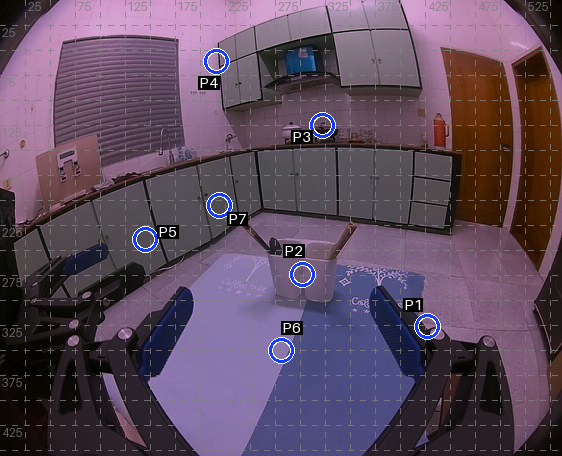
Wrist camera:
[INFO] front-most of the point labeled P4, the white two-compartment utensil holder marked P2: the white two-compartment utensil holder marked P2
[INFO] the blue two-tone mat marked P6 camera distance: 0.36 metres
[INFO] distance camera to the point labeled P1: 0.84 metres
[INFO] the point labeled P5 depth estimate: 1.38 metres
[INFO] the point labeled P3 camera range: 2.05 metres
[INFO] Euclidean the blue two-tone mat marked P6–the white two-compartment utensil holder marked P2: 0.18 metres
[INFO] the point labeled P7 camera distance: 1.96 metres
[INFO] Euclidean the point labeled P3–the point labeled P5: 1.97 metres
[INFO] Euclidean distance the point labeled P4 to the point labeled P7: 2.03 metres
